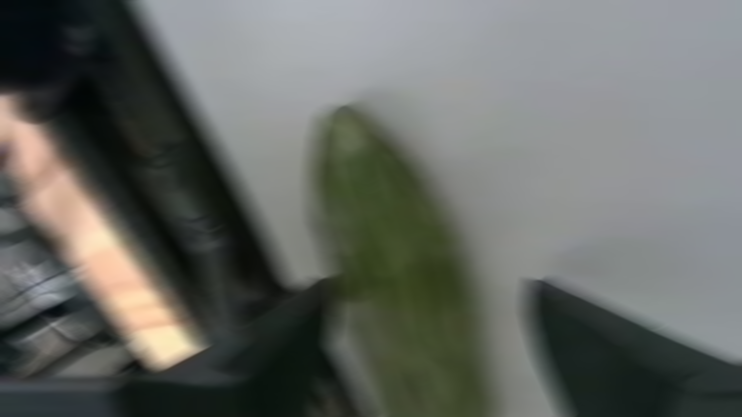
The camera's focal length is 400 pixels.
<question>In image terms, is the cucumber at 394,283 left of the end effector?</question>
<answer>Yep</answer>
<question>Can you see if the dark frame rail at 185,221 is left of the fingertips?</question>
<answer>Yep</answer>
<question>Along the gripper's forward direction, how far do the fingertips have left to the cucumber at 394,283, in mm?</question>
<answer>About 8 millimetres, forward only.</answer>
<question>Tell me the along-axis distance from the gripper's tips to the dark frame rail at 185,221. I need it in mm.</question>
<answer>Approx. 48 millimetres.</answer>
